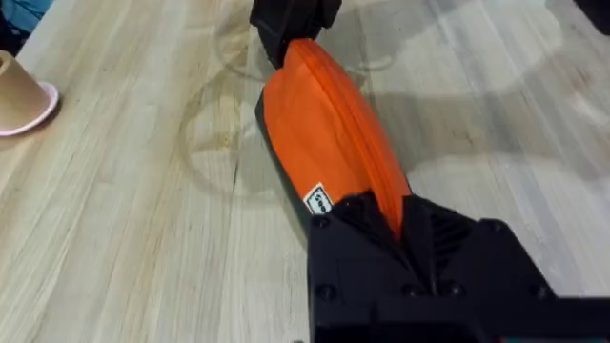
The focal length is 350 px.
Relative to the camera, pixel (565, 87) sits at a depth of 0.330 meters.
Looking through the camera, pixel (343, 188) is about 0.213 meters away.
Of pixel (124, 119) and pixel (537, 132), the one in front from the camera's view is pixel (537, 132).
